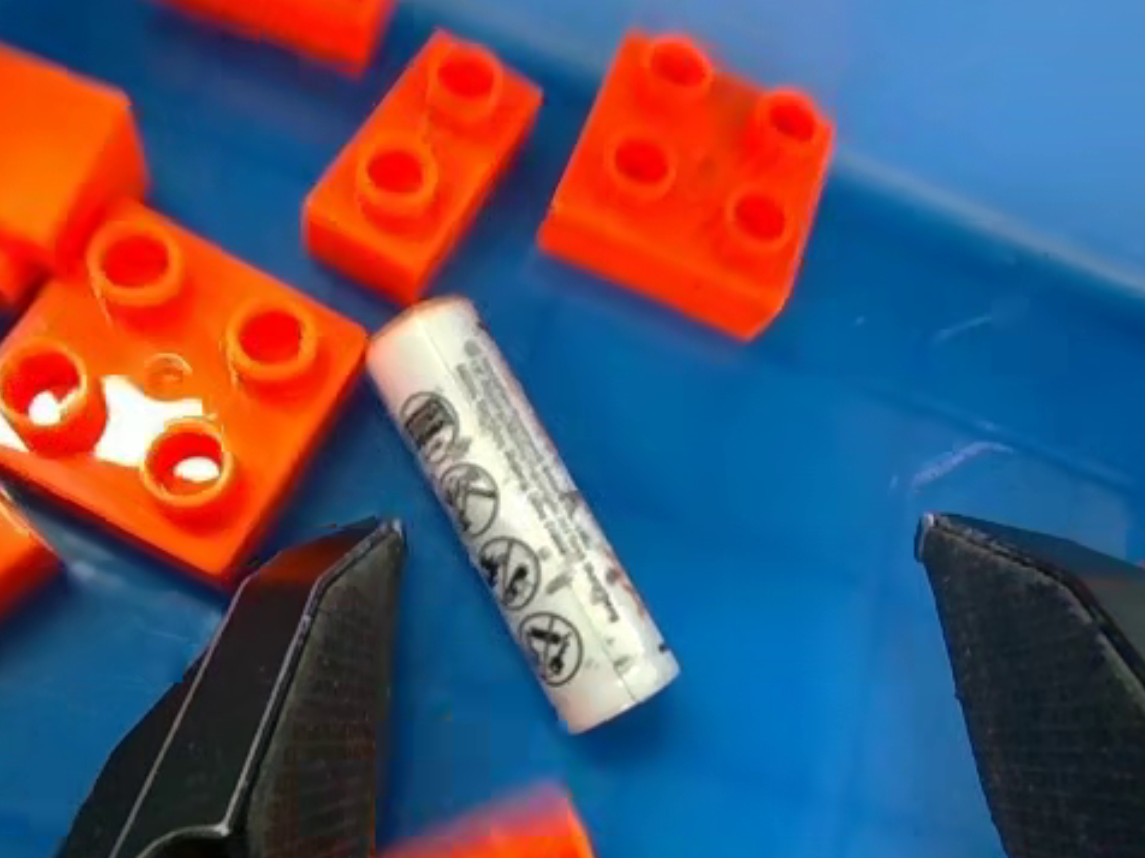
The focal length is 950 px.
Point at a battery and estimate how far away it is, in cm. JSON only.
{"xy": [518, 513], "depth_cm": 10.5}
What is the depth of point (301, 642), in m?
0.074
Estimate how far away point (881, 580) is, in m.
0.124
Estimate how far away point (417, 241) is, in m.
0.115
